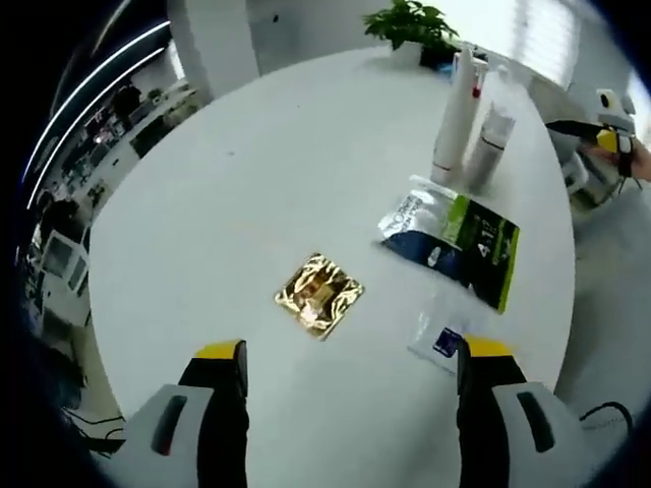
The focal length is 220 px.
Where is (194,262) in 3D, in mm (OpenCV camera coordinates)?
(-189, 16, 220)

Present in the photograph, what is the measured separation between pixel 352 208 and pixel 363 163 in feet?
0.279

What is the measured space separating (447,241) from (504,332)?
0.372 ft

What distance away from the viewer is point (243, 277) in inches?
8.12

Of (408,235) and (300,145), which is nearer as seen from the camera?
(408,235)

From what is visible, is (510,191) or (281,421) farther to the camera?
(510,191)

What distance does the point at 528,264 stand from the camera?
0.616 ft

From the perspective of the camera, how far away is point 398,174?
0.868ft

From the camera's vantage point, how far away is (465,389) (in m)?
0.068

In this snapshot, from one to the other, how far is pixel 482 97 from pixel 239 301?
0.827 meters

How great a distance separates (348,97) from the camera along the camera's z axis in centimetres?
42.1

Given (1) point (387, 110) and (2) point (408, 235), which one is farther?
(1) point (387, 110)

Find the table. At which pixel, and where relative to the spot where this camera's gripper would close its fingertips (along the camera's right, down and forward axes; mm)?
[234, 203], offset (-150, -114, 137)

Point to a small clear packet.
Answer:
(439, 336)

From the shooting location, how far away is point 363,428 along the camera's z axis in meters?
0.131

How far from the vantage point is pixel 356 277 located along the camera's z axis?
19.9 cm

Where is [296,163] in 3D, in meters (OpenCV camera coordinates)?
(-0.073, -0.127, 0.291)

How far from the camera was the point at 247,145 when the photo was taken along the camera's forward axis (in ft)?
1.108

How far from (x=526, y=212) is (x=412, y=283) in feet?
0.704

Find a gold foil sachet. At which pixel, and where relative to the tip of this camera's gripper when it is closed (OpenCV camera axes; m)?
[319, 295], offset (-0.022, -0.009, 0.068)
